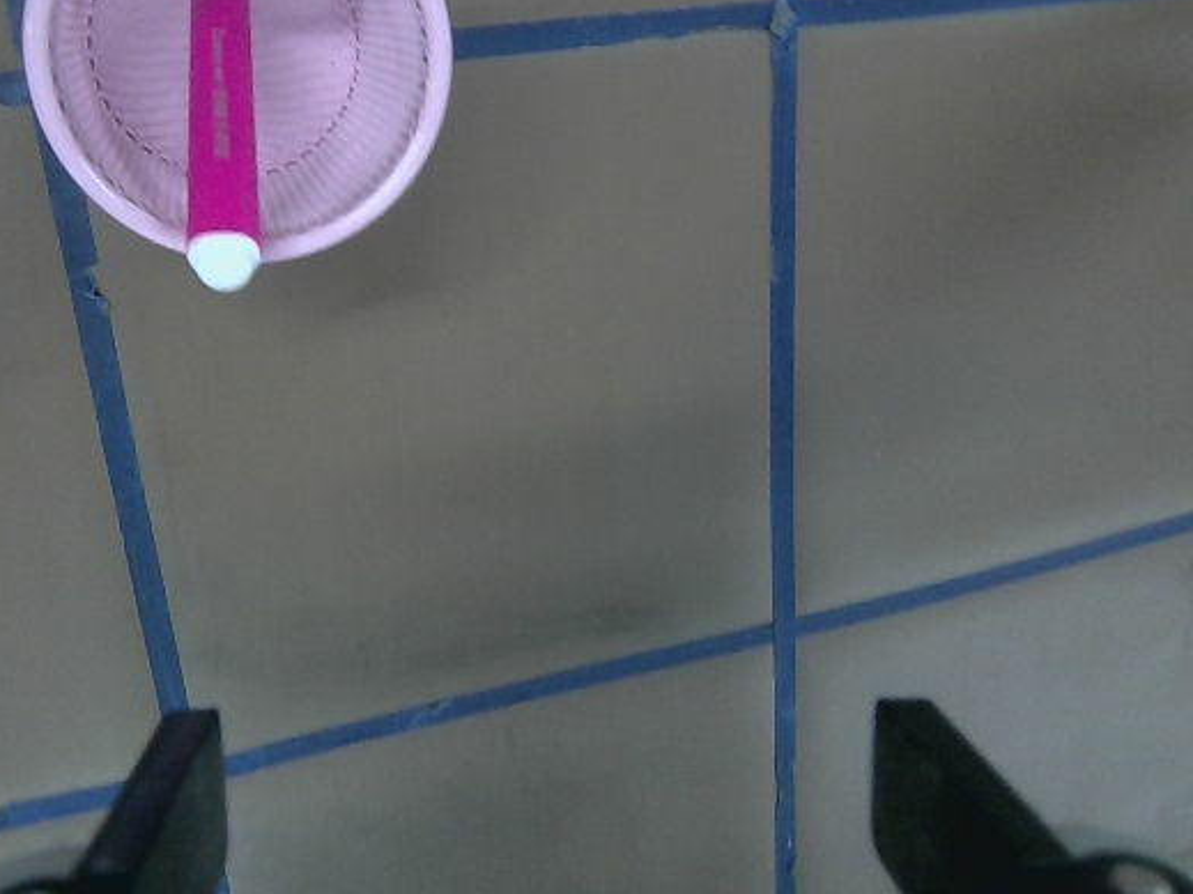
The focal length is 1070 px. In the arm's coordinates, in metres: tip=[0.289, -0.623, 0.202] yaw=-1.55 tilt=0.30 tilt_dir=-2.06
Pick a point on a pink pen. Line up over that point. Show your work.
Pink pen: at (224, 228)
Spot straight below the gripper: (334, 366)
Offset right in the image ~ -0.037 m
Offset up in the image ~ 0.065 m
Image right, in the arm's axes = (cos(yaw), sin(yaw)) = (cos(-1.55), sin(-1.55)) = (0.021, -1.000)
Image up, in the arm's axes = (-sin(yaw), cos(yaw)) = (1.000, 0.021)
Move = offset right * image right + offset up * image up = -0.037 * (0.021, -1.000) + 0.065 * (1.000, 0.021) = (0.064, 0.038) m
Target = tip + move = (0.289, -0.623) + (0.064, 0.038) = (0.353, -0.585) m
Length of the move = sqrt(0.064**2 + 0.038**2) = 0.074 m
Lined up before moving (within 0.02 m)? 0.074 >= 0.02, so no
